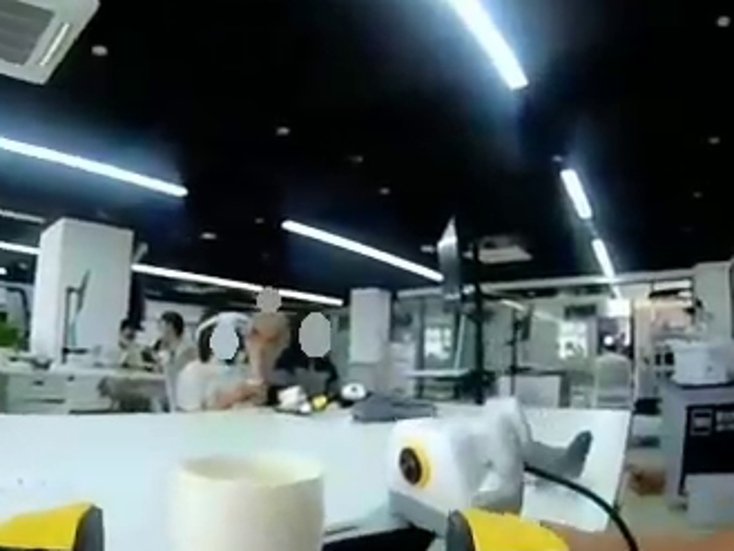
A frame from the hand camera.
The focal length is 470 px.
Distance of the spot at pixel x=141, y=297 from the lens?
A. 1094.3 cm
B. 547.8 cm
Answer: B
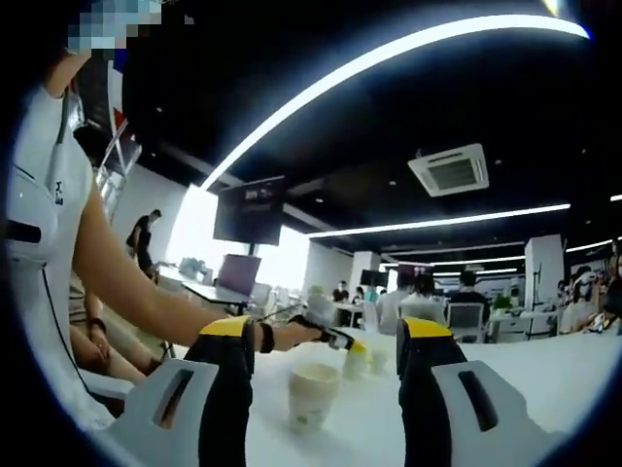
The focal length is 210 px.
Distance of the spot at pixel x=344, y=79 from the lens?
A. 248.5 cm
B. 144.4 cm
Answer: B
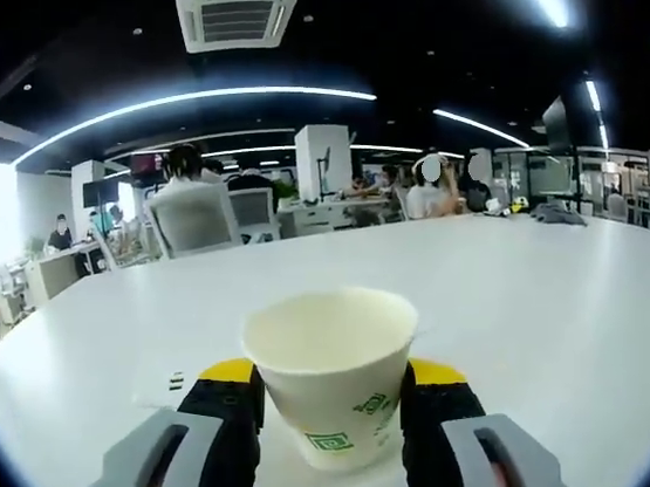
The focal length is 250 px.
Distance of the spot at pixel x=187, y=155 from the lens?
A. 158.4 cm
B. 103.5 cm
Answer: B
